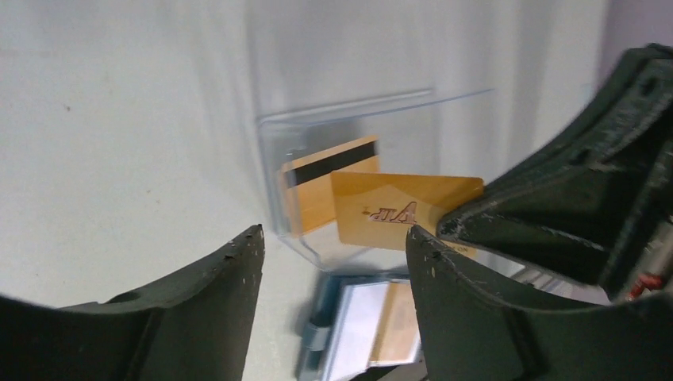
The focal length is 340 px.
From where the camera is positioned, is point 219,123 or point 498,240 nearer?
point 498,240

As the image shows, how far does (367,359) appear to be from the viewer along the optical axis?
33.9 centimetres

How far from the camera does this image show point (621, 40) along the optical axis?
0.567m

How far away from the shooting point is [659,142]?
128mm

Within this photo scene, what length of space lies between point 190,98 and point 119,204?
2.98 inches

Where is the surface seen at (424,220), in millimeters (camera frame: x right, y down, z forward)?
(49, 17, 196)

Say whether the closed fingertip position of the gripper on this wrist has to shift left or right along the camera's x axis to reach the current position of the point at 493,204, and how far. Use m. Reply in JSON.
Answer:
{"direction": "right", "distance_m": 0.078}

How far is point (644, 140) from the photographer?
128mm

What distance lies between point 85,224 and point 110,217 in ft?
0.041

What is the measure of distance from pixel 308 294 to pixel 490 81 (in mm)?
311

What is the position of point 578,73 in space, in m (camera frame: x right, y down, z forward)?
(0.373, -0.183, 0.525)

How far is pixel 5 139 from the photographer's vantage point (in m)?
0.164

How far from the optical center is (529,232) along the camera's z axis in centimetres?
16.7

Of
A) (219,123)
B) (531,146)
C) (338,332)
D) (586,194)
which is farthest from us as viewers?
(531,146)

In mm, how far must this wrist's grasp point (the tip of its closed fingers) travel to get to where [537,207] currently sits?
96

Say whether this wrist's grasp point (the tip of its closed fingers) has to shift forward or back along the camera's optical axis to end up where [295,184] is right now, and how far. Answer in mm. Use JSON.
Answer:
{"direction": "forward", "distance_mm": 99}

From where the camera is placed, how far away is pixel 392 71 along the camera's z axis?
301 mm

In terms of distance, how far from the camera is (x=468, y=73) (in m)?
0.364

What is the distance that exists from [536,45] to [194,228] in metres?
0.461

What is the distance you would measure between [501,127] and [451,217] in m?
0.292

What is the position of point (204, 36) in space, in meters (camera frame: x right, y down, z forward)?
(-0.082, -0.094, 0.206)

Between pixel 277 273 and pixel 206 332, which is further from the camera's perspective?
pixel 277 273

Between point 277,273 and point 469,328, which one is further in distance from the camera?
point 277,273

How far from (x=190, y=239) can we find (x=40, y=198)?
8.0 cm

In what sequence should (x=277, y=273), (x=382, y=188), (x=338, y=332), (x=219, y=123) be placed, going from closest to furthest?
(x=382, y=188)
(x=219, y=123)
(x=277, y=273)
(x=338, y=332)

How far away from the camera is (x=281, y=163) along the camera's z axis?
0.254 metres

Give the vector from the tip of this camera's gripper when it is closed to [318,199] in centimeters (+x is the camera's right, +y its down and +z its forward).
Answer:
(-1.4, -1.2, 11.2)
